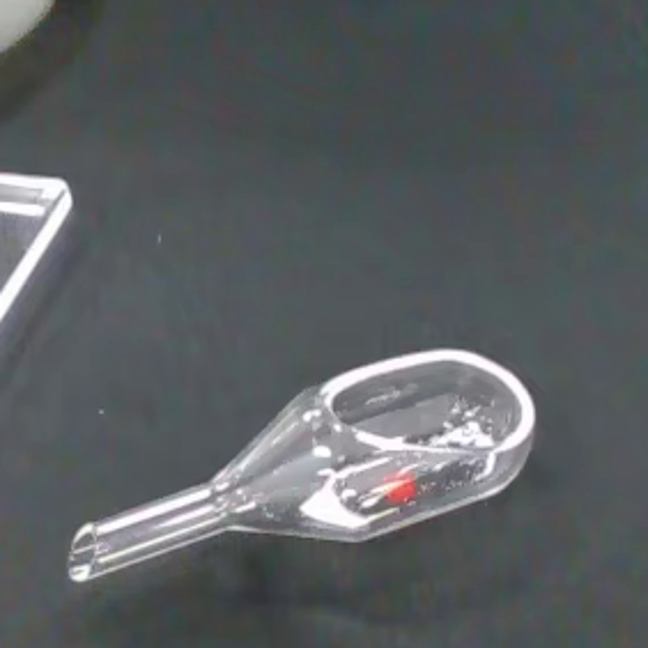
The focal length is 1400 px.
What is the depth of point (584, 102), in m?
0.392
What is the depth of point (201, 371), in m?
0.351
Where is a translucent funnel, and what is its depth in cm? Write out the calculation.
Position in the image: (407, 440)
Opposite edges: (72, 551), (530, 398)
Size in pixels = sqrt((530 - 72)^2 + (551 - 398)^2) = 483 px
Real size: about 10.6 cm
Distance from the camera = focal length * real size / size in pixels = 1400 * 10.6 / 483 = 30.7 cm
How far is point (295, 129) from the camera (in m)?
0.406
